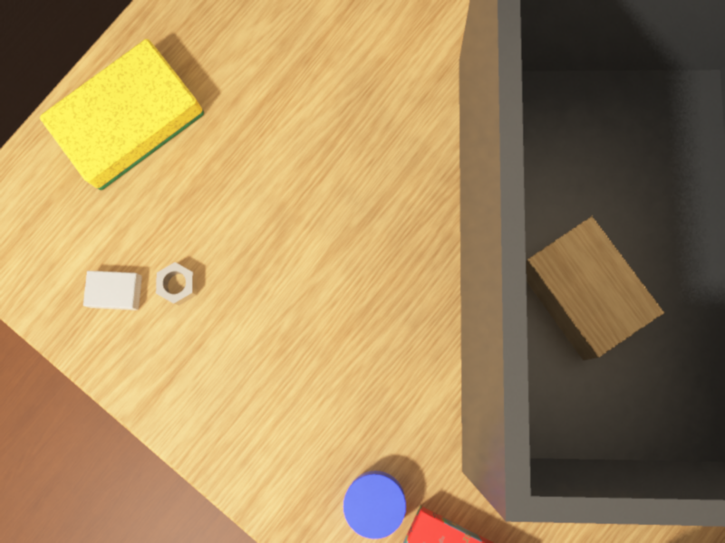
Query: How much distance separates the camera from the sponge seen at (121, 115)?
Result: Approx. 21.8 inches.
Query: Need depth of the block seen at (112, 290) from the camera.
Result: Approx. 21.6 inches.
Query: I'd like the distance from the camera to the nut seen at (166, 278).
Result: Approx. 21.7 inches.
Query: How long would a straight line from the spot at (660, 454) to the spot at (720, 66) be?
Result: Approx. 11.1 inches.
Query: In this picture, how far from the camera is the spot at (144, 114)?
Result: Approx. 21.8 inches.
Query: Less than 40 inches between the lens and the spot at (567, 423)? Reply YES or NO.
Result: YES.
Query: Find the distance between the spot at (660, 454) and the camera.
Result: Approx. 20.6 inches.
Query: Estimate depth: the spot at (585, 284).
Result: Approx. 19.7 inches.
